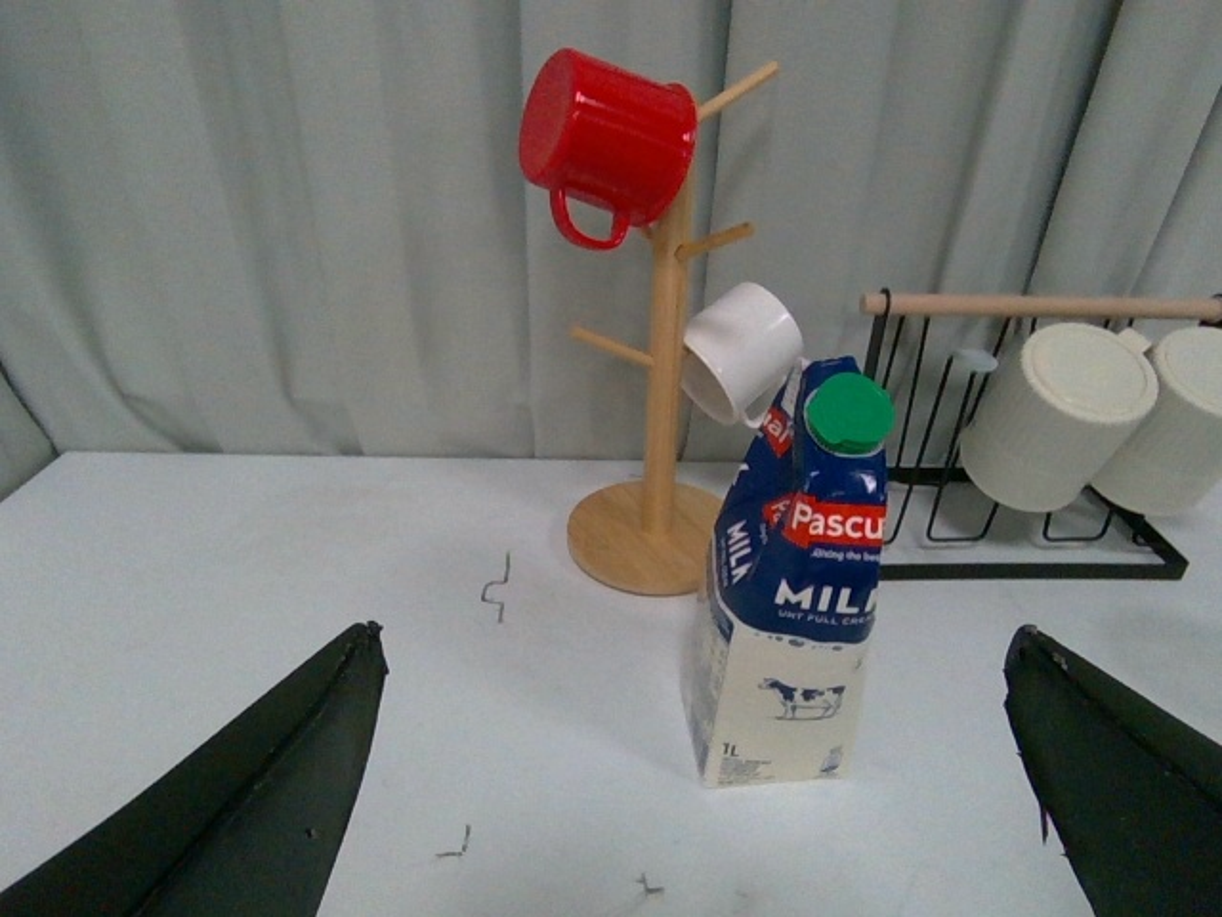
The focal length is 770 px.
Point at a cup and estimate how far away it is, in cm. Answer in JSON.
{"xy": [608, 134], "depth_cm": 35.9}
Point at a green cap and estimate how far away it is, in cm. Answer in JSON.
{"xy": [850, 415], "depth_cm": 27.9}
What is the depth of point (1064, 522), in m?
0.567
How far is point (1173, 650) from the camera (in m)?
0.461
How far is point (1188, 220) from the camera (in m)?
0.507
